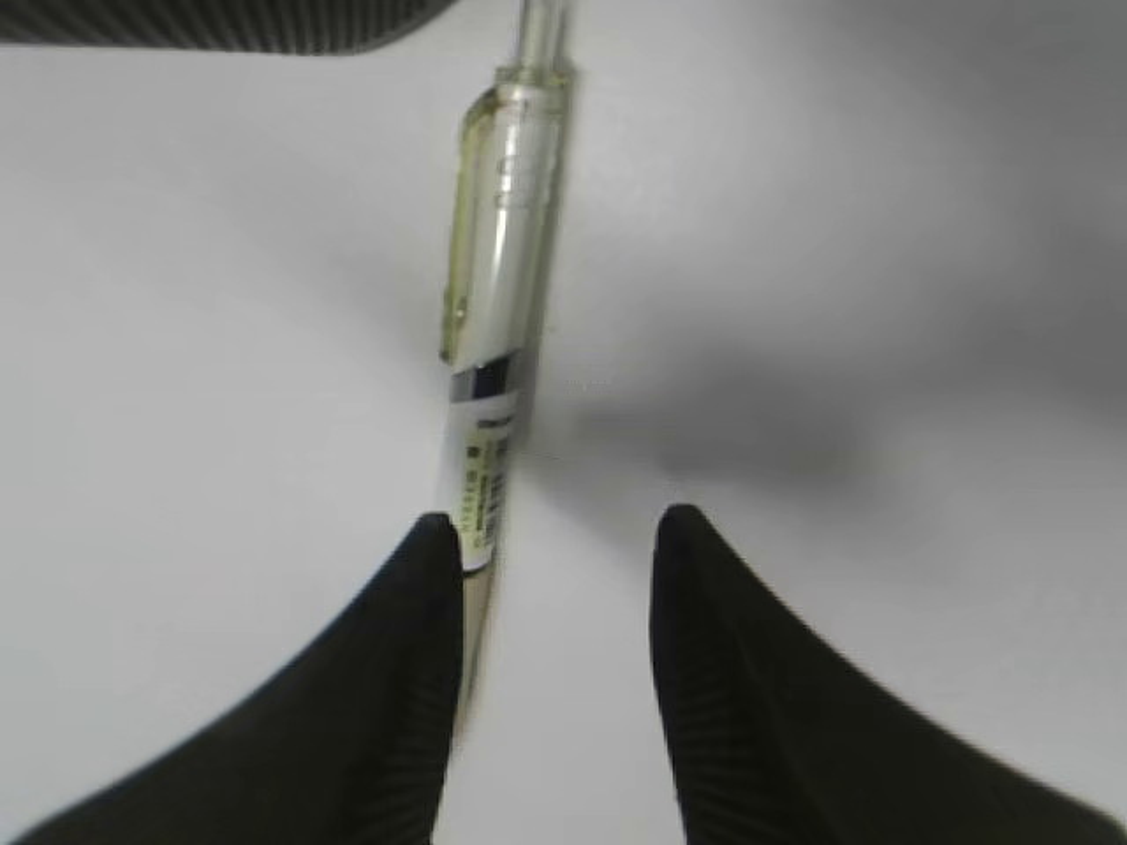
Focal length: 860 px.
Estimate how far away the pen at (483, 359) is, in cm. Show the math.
Physical size ≈ 1.5 cm
Edges: (440, 354), (535, 365)
Apparent size = √((535 − 440)² + (365 − 354)²) = 96 px
Distance from the camera = focal length × physical size / apparent size = 860 × 1.5 / 96 = 13.4 cm
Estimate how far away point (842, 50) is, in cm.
11.4
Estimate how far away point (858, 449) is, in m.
0.130
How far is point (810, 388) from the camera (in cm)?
12.9
